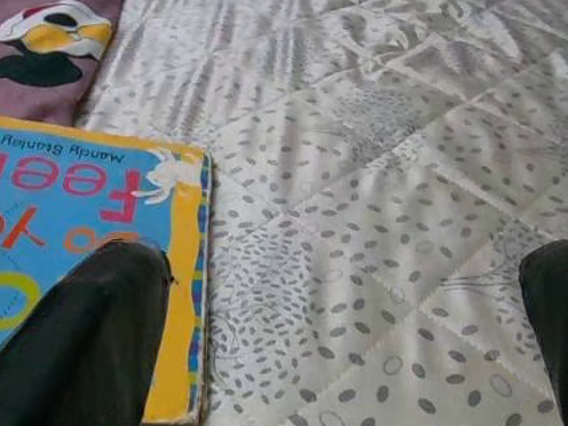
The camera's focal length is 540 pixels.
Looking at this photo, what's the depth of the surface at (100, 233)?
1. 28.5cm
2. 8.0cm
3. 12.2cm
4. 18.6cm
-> 1
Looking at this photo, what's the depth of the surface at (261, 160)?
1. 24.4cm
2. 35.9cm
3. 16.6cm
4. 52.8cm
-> 2
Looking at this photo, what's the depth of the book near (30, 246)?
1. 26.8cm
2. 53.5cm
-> 1
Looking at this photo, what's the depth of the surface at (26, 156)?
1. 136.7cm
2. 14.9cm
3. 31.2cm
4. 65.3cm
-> 3
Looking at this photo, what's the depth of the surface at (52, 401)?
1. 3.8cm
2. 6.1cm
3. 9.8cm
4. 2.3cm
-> 2
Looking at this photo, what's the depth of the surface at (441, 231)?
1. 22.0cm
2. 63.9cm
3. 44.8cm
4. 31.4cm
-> 4
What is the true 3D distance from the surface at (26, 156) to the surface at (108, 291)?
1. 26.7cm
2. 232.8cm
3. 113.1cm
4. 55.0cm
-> 1
